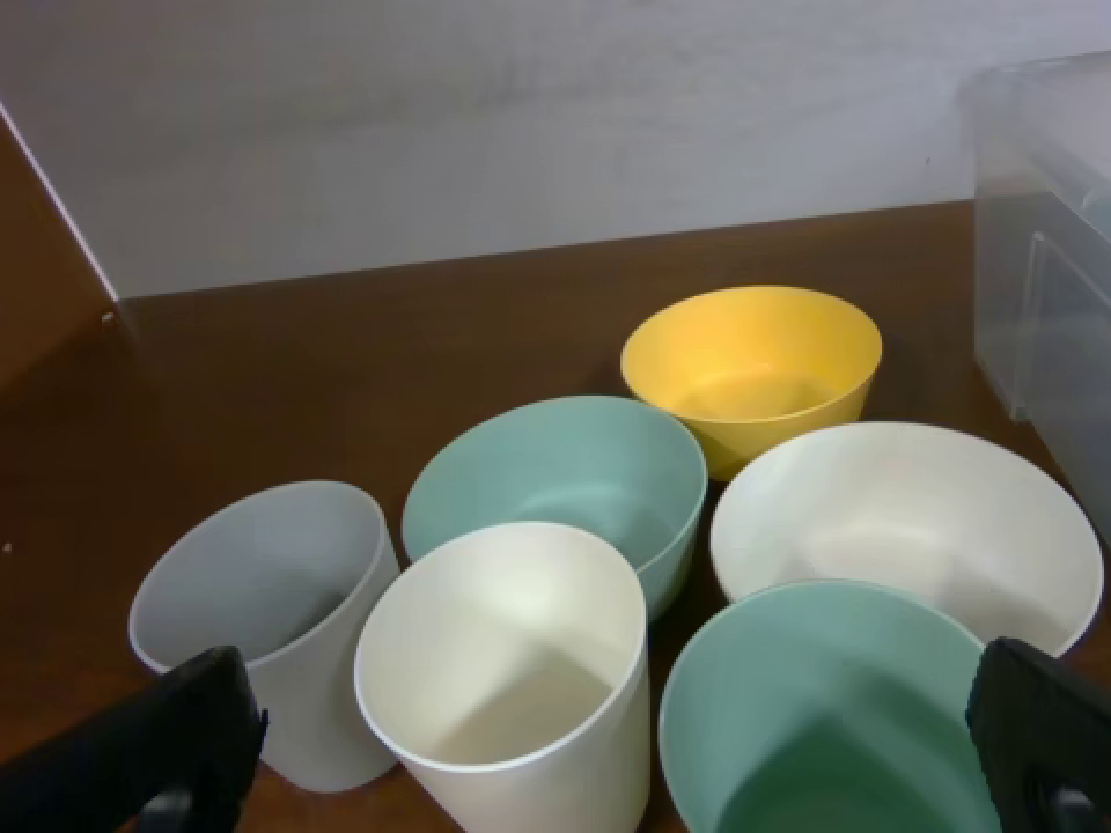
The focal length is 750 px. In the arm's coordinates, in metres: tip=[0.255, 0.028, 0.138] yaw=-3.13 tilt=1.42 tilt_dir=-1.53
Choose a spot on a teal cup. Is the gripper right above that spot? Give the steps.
Teal cup: pixel (582, 461)
Spot straight below the gripper: below the image
Offset right in the image ~ -0.040 m
Offset up in the image ~ 0.213 m
Image right, in the arm's axes = (cos(yaw), sin(yaw)) = (cos(-3.13), sin(-3.13)) = (-1.000, -0.012)
Image up, in the arm's axes = (-sin(yaw), cos(yaw)) = (0.012, -1.000)
Move = offset right * image right + offset up * image up = -0.040 * (-1.000, -0.012) + 0.213 * (0.012, -1.000) = (0.043, -0.213) m
Target = tip + move = (0.255, 0.028) + (0.043, -0.213) = (0.298, -0.185) m
Distance to move = sqrt(0.043**2 + (-0.213)**2) = 0.217 m
Lined up (within 0.02 m)? 0.217 >= 0.02, so no
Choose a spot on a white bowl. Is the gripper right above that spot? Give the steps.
White bowl: pixel (894, 505)
Spot straight below the gripper: below the image
Offset right in the image ~ 0.088 m
Offset up in the image ~ 0.164 m
Image right, in the arm's axes = (cos(yaw), sin(yaw)) = (cos(-3.13), sin(-3.13)) = (-1.000, -0.012)
Image up, in the arm's axes = (-sin(yaw), cos(yaw)) = (0.012, -1.000)
Move = offset right * image right + offset up * image up = 0.088 * (-1.000, -0.012) + 0.164 * (0.012, -1.000) = (-0.086, -0.165) m
Target = tip + move = (0.255, 0.028) + (-0.086, -0.165) = (0.169, -0.137) m
Distance to move = sqrt((-0.086)**2 + (-0.165)**2) = 0.186 m
Lined up (within 0.02 m)? 0.186 >= 0.02, so no
